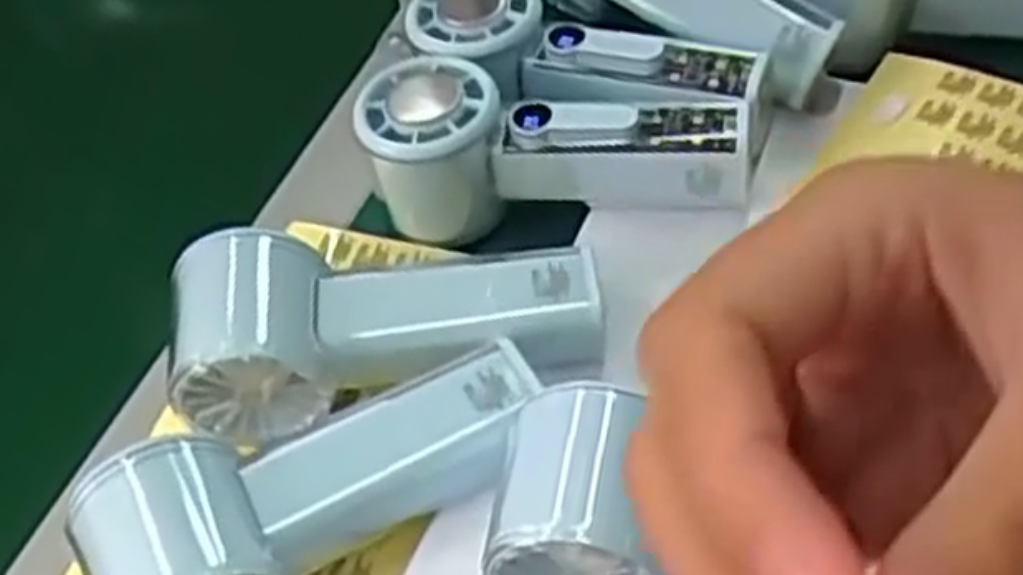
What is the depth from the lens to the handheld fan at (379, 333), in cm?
43.6
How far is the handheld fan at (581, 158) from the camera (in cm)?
48.4
